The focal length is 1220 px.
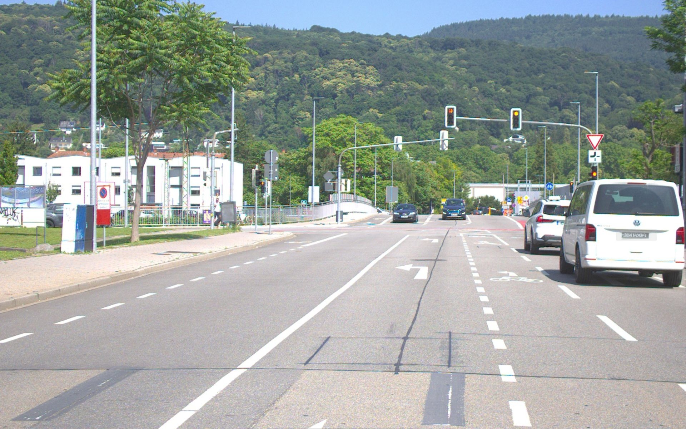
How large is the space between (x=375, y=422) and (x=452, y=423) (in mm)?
528

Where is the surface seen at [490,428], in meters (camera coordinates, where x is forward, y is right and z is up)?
(8.23, 1.00, -1.45)

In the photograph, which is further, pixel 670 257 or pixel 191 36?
pixel 191 36

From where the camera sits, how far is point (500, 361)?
1151 cm

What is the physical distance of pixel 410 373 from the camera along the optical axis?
10.6 meters

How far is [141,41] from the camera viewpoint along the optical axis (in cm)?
3688

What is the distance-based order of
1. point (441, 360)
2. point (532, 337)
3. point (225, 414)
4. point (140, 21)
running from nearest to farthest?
point (225, 414) < point (441, 360) < point (532, 337) < point (140, 21)

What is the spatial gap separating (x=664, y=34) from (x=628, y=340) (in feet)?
92.4

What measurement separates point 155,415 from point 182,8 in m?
31.1

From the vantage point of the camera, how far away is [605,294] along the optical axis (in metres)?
20.9

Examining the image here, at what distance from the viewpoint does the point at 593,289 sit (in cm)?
2147

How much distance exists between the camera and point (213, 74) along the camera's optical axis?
125 feet

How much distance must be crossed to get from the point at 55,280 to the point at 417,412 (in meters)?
13.4

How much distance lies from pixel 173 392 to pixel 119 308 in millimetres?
7841

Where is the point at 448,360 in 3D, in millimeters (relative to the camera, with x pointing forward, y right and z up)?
(11454, 1013, -1397)

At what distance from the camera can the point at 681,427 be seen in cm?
854

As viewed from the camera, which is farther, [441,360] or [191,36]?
[191,36]

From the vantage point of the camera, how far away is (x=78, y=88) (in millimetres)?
38465

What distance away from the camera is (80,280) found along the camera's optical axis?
21310 millimetres

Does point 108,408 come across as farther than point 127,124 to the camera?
No

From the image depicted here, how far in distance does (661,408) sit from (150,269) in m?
16.9

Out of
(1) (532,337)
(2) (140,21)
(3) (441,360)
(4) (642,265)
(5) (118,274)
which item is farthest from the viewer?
(2) (140,21)

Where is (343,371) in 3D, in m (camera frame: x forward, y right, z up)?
(10.74, 0.02, -1.40)
